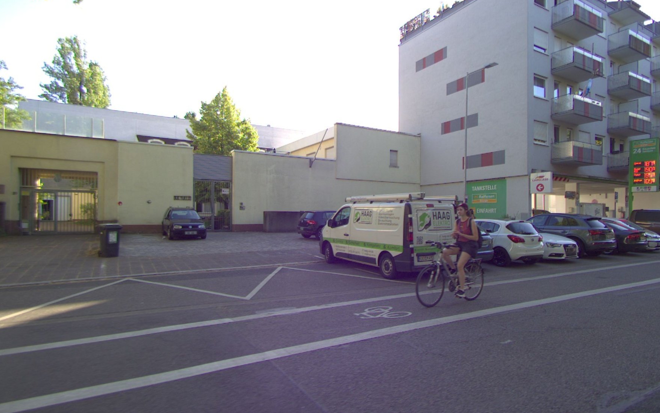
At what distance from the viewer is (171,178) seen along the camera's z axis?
21.6m

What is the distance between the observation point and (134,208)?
2054 centimetres

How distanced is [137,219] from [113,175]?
8.43 ft

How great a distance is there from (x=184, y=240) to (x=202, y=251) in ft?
14.2

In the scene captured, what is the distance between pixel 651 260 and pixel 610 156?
20.6 m

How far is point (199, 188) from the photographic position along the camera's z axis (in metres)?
33.4

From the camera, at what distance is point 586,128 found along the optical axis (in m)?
27.0

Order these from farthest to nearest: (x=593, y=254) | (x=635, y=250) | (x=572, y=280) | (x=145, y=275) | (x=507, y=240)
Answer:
(x=635, y=250) > (x=593, y=254) > (x=507, y=240) > (x=145, y=275) > (x=572, y=280)

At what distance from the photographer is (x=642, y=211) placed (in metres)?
23.3

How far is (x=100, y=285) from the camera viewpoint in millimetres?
8601

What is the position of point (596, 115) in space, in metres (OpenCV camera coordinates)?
(19.78, -6.49, 27.83)

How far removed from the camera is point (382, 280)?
29.9ft

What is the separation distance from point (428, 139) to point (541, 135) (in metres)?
8.19

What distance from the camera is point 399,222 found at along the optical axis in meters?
9.10

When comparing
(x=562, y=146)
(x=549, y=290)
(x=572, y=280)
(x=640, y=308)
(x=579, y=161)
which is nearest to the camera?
(x=640, y=308)

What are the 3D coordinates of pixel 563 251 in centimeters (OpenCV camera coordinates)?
(812, 152, 1297)

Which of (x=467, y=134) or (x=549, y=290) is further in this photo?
(x=467, y=134)

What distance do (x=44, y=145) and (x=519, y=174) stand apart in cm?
2670

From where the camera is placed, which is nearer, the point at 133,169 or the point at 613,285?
the point at 613,285

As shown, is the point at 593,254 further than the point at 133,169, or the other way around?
the point at 133,169

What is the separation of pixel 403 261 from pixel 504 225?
4.87m

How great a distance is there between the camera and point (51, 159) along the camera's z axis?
1877cm

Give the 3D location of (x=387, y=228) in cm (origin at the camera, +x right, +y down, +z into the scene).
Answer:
(146, 54, 949)
